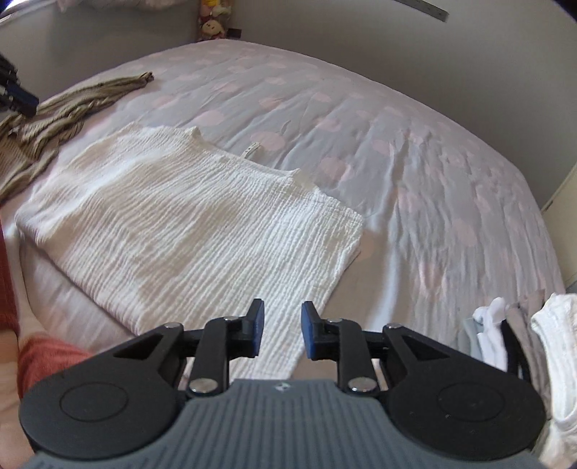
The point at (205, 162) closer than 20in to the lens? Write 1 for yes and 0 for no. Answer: 1
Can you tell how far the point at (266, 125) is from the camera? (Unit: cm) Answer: 53.3cm.
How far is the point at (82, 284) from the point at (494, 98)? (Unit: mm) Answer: 2187mm.
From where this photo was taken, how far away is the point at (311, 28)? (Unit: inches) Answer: 59.1in.
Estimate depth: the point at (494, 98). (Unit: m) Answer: 1.209m.
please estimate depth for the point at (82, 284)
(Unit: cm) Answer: 25.6cm.
